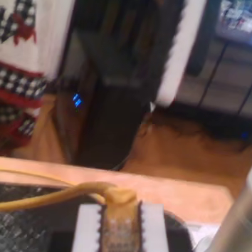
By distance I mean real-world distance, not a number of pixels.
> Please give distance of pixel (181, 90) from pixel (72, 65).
around 0.64 m
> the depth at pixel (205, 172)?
around 2.11 m
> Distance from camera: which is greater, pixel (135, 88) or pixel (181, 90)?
pixel (181, 90)
